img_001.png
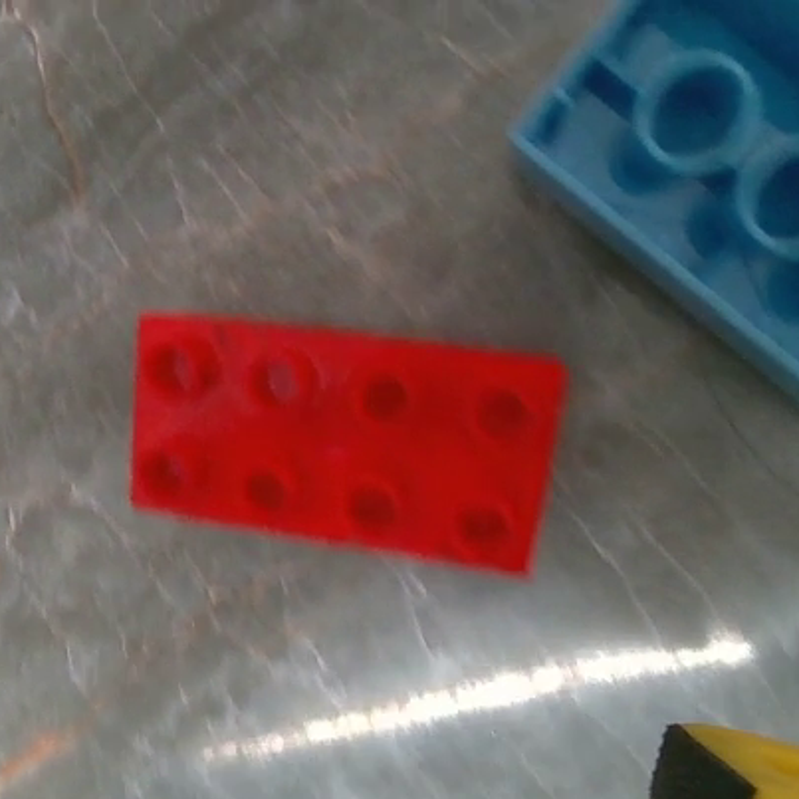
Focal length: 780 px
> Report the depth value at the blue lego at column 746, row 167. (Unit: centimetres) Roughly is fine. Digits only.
9
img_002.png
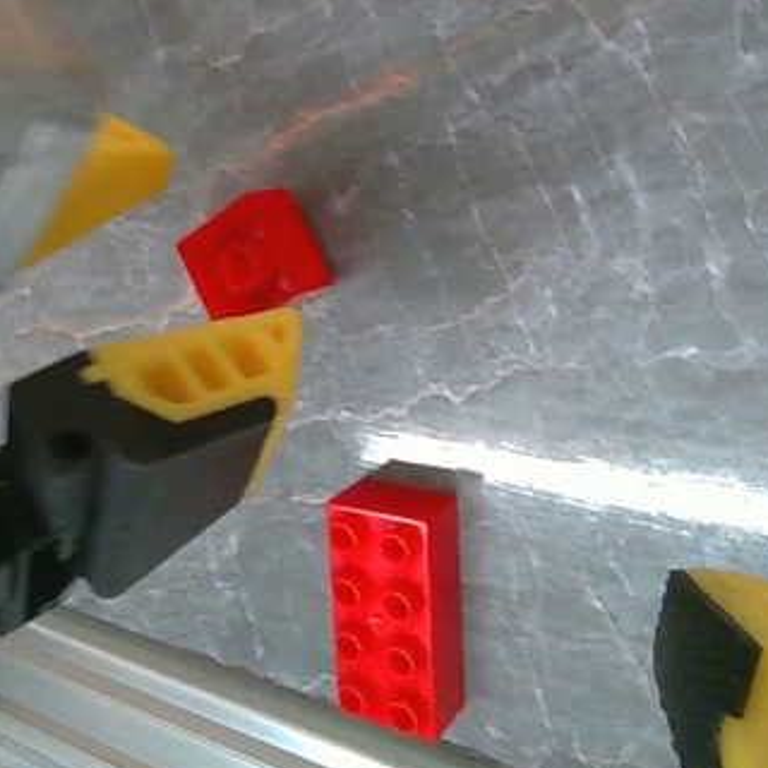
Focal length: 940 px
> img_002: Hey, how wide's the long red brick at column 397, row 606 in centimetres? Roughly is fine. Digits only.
4
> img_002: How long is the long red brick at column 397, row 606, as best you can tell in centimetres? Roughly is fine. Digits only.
7
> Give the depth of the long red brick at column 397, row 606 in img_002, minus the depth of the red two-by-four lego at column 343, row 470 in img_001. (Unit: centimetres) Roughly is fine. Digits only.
14
